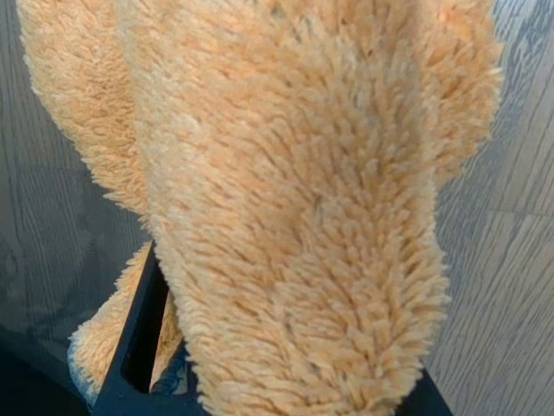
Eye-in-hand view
Hey, which is nearer the camera, the spot at (516, 21) or the spot at (12, 301)?
A. the spot at (12, 301) B. the spot at (516, 21)
B. the spot at (516, 21)
depth of the spot at (553, 0)
A. 395 mm B. 795 mm
A. 395 mm
Based on this photo, what's the distance between the spot at (12, 301) and the spot at (90, 262)?
A. 198 mm B. 90 mm
B. 90 mm
The spot at (90, 262) and the spot at (527, 406): which one is nearer to the camera?
A. the spot at (527, 406) B. the spot at (90, 262)
B. the spot at (90, 262)
